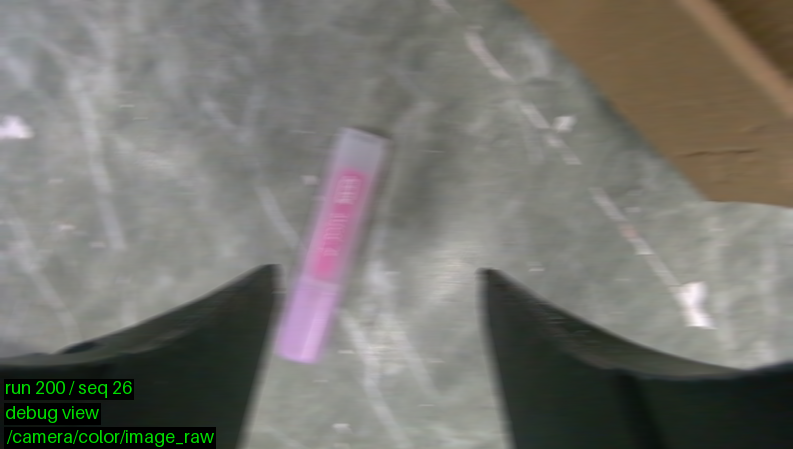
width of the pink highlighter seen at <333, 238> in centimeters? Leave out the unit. 2.3
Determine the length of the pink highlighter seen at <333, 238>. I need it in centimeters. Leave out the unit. 11.7
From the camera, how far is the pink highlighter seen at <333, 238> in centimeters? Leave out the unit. 18.9
